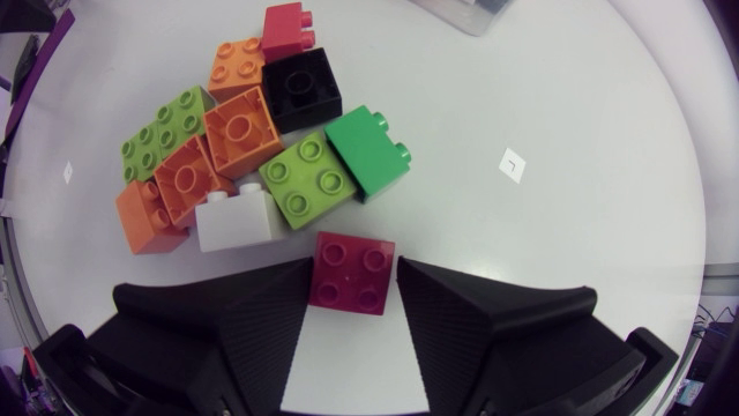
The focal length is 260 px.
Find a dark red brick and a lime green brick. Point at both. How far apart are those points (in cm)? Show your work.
Dark red brick: pixel (352, 274), depth ≈ 12.0 cm
Lime green brick: pixel (303, 177), depth ≈ 10.6 cm
Offset across the image ≈ 4.9 cm
Depth offset = 12.0 - 10.6 = 1.4 cm
Distance = √(offset across the image² + depth offset²) = √(4.9² + 1.4²) = 5.1 cm
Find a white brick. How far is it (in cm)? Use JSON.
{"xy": [237, 220], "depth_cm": 9.1}
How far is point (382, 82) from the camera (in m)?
0.135
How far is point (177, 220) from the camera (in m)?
0.098
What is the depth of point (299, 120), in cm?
11.5
